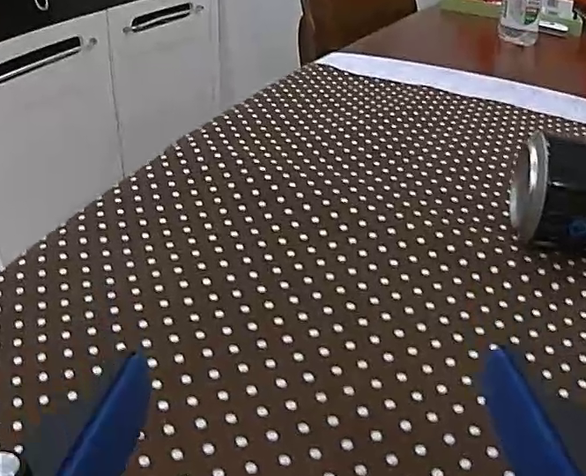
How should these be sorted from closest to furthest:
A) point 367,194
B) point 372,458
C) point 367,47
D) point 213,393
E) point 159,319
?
1. point 372,458
2. point 213,393
3. point 159,319
4. point 367,194
5. point 367,47

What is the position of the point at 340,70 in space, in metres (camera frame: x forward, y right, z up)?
(0.564, 0.051, 0.181)

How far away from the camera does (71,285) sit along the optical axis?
0.845 ft

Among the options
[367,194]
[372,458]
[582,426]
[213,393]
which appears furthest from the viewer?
[367,194]

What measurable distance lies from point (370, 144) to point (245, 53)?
4.256 feet

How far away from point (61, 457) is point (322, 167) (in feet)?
1.01

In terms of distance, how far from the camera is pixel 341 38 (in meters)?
0.83

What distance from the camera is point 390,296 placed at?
25.9 cm

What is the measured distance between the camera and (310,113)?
0.46 meters

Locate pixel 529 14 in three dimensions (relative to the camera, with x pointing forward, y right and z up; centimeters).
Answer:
(74.7, 37.2, 35.2)

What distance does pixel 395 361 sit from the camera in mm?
223

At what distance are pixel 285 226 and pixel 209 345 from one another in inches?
3.96

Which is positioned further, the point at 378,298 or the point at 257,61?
the point at 257,61

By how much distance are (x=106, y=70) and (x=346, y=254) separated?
112.6cm

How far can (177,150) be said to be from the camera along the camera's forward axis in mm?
383

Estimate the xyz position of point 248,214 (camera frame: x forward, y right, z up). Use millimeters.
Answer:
(318, -26, 14)

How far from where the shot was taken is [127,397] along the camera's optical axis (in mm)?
102

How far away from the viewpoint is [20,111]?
1.02 m

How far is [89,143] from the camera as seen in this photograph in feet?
4.04

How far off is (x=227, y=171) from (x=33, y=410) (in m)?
0.21

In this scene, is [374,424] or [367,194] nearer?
[374,424]

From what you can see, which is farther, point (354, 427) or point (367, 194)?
point (367, 194)

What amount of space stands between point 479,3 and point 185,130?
36.40 inches
